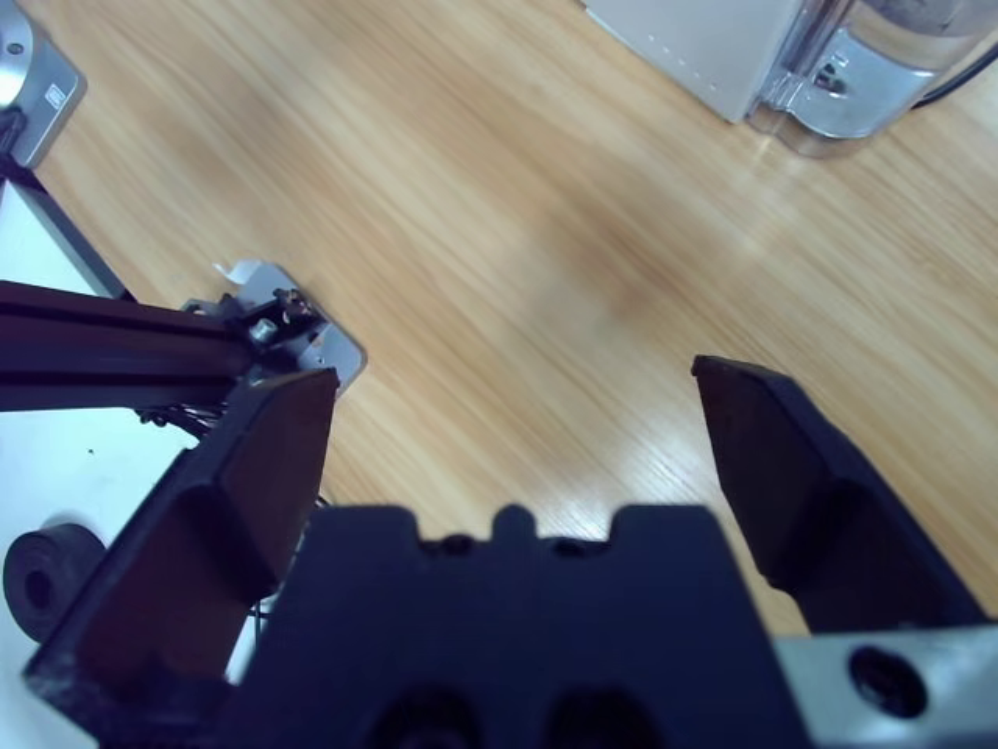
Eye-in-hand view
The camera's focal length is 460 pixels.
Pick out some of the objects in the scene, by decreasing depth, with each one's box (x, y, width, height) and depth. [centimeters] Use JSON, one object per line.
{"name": "black tape roll", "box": [3, 523, 101, 120], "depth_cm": 37.1}
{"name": "grey metal plate", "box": [226, 262, 140, 130], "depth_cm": 33.3}
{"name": "clear plastic coffee machine", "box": [585, 0, 413, 156], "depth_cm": 21.9}
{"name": "dark metal beam", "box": [0, 282, 253, 128], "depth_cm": 19.2}

